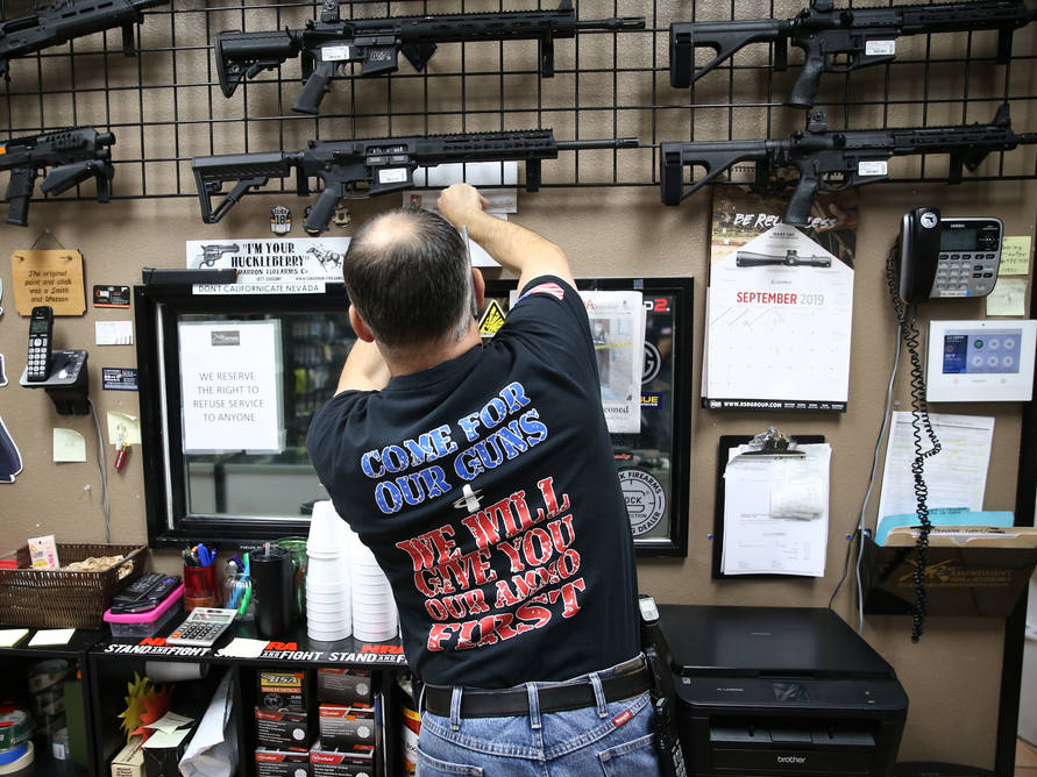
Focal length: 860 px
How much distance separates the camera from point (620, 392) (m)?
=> 1.74 m
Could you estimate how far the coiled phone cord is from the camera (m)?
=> 1.72 m
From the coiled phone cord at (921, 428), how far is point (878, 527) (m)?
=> 0.21 m
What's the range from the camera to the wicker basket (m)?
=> 1.71 m
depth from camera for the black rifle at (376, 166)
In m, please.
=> 1.68 m
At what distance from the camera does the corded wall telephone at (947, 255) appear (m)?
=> 1.63 m
